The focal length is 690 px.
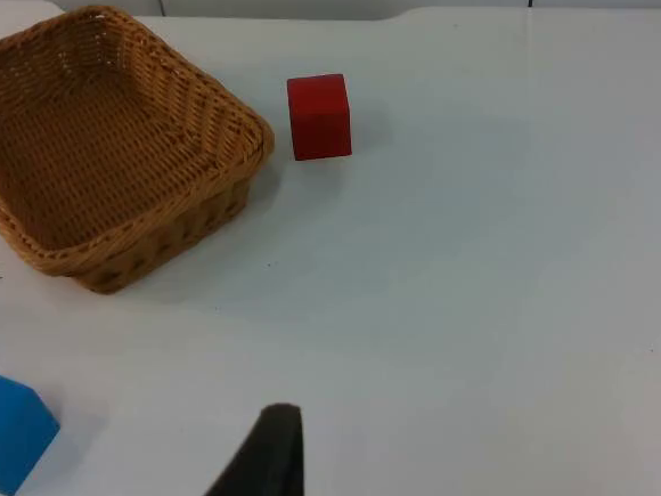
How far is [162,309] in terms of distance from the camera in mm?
491

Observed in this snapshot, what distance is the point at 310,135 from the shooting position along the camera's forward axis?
565mm

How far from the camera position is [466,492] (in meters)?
0.389

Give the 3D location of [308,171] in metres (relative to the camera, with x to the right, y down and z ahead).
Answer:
(-0.018, -0.063, 0.576)

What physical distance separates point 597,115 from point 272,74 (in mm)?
296

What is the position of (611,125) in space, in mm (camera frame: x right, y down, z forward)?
(235, -102, 587)

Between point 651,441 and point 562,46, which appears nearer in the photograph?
point 651,441

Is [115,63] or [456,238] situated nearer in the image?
[456,238]

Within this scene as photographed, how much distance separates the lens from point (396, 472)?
40.0cm

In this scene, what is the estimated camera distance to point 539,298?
0.474 m

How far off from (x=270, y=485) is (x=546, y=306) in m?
0.412

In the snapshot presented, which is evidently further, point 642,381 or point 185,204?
point 185,204

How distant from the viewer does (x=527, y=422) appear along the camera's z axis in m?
0.415

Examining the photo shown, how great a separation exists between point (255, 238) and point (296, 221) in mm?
35

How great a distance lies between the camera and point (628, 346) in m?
0.445

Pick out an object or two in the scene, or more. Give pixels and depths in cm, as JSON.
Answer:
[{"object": "basket", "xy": [203, 84], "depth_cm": 55.5}, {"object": "blue cube", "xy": [5, 428], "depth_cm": 38.6}, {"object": "red cube", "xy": [317, 116], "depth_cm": 55.2}]

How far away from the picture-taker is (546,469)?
39.5 cm

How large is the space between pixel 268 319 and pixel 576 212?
0.244 m
